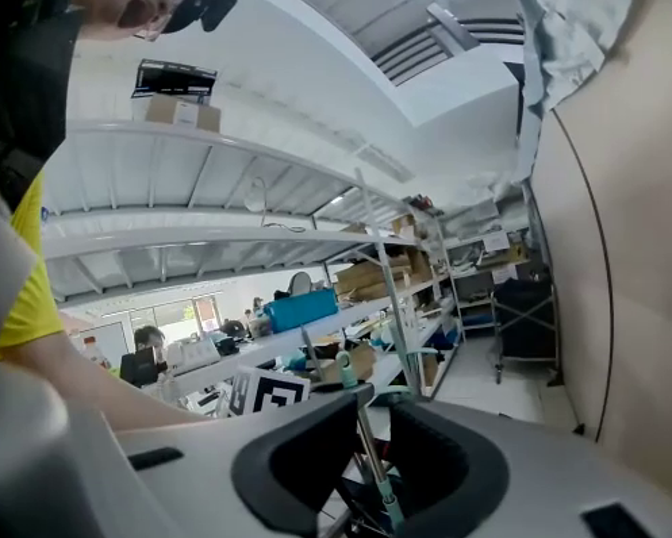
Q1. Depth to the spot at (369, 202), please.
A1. ~142 centimetres.

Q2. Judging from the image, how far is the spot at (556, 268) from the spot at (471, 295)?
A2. ~157 centimetres.

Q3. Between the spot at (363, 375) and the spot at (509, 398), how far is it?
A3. ~119 centimetres.

